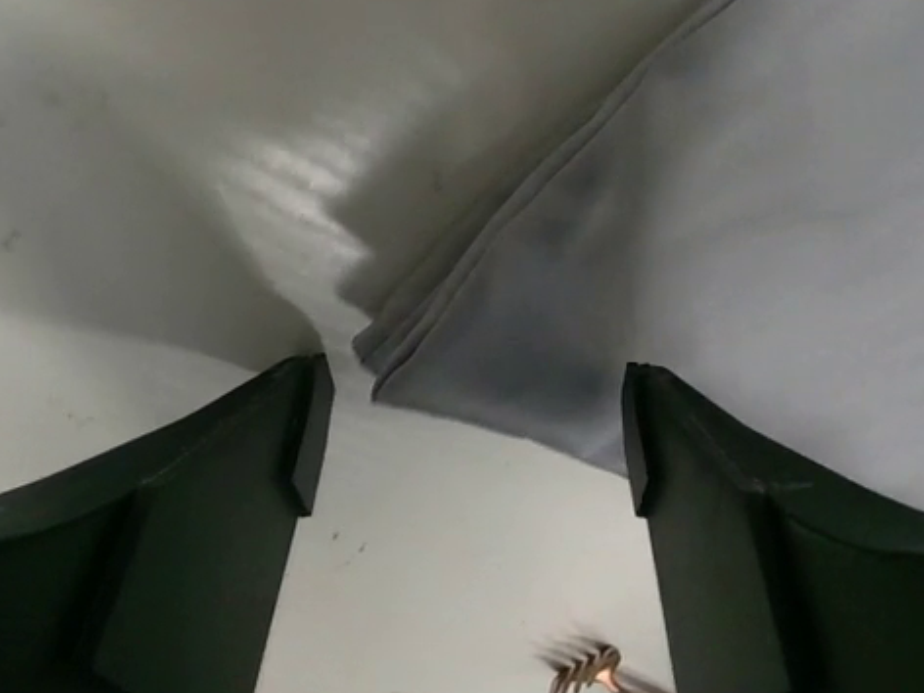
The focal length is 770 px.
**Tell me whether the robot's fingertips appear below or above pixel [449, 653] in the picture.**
above

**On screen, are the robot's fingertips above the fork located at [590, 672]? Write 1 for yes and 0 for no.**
1

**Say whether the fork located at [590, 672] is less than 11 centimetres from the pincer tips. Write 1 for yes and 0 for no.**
0

